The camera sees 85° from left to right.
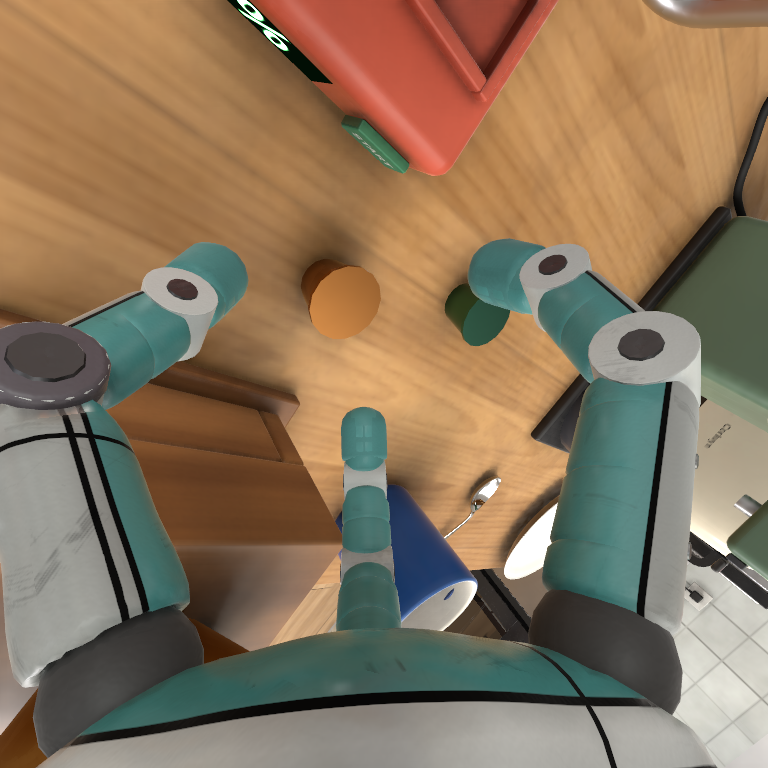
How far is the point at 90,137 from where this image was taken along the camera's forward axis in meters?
0.14

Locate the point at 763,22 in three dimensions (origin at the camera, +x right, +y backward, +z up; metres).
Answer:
(0.107, -0.118, 0.102)

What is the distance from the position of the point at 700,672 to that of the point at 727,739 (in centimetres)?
22.4

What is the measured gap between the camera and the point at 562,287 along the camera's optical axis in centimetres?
8.1

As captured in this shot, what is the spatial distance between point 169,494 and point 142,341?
0.09m

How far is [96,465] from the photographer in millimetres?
53

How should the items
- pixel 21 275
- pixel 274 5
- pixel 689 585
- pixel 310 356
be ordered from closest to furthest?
pixel 274 5, pixel 21 275, pixel 310 356, pixel 689 585

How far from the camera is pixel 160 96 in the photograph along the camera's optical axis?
144 millimetres

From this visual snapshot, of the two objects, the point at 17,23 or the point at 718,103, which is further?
the point at 718,103

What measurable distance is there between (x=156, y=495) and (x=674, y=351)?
5.66 inches

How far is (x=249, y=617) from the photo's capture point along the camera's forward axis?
0.548 feet

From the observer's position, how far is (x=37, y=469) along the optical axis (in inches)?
1.95

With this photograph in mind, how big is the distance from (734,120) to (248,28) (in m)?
0.35

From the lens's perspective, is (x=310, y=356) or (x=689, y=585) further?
(x=689, y=585)

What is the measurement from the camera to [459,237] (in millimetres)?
242

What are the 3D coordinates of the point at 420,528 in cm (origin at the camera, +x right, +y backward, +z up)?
(2.7, -30.9, -10.7)

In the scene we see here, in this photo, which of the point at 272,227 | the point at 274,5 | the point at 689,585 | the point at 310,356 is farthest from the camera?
the point at 689,585

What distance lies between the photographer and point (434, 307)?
10.35 inches

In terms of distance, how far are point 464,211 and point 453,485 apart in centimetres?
26.0

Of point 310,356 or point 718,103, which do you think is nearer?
point 310,356

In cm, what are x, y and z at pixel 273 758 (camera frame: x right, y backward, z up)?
(-0.7, -2.7, -2.4)

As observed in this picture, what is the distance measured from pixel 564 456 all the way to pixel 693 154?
0.32 meters

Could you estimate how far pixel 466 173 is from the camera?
0.725 feet
